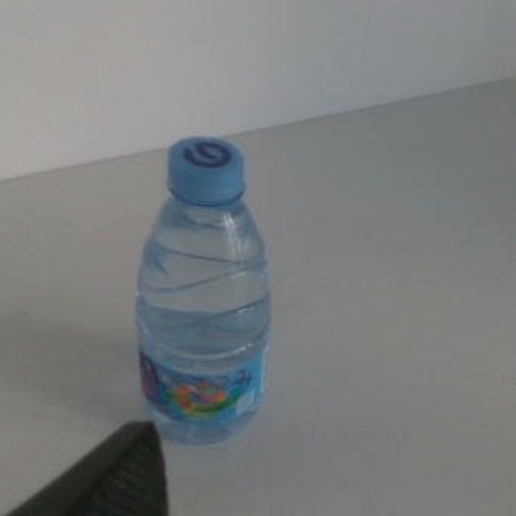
Prompt: How much more forward travel do the fingers need to be level with the blue cap at x=206, y=158? Use a full sentence.
Response: Counting only the direction the gripper points, the blue cap at x=206, y=158 is ahead of the jaw tips by 7.7in.

Prompt: Is the target, the blue cap at x=206, y=158, left or right of where the fingers are? Use a full sentence.
Response: To grasp the blue cap at x=206, y=158, the jaws have to slide left.

Prompt: you're the gripper. is the bottle at x=202, y=298 less than 12in from your fingertips? Write 1 for yes and 0 for no.
Response: 1

